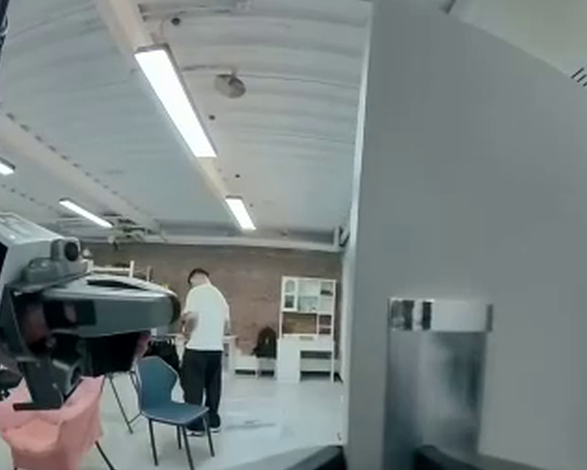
**Question:** Give the depth of the surface at (136, 228) relative to the camera. (in meters) Number only.
**Answer:** 5.28

**Question:** The surface at (313, 299) — depth? (in meters) Number only.
**Answer:** 4.71

**Question:** How far off is the surface at (250, 84) from whoever took this picture? (in meters) Number only.
**Answer:** 2.21

**Question:** how far away is the shiny brushed metal strip at (435, 377) from the camera in this shot
(in meters) Number only.
**Answer:** 0.08

**Question:** Identify the one closer to the camera: the surface at (300, 295) or the surface at (315, 60).
**Answer:** surface at (315, 60)

